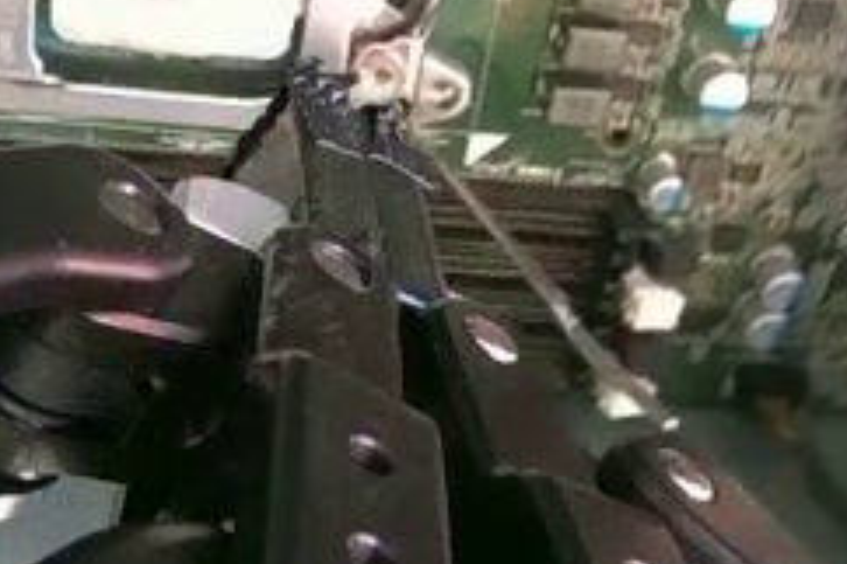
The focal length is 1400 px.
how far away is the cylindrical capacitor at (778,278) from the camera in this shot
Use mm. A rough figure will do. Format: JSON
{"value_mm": 248}
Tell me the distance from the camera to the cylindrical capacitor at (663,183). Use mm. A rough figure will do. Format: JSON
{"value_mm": 236}
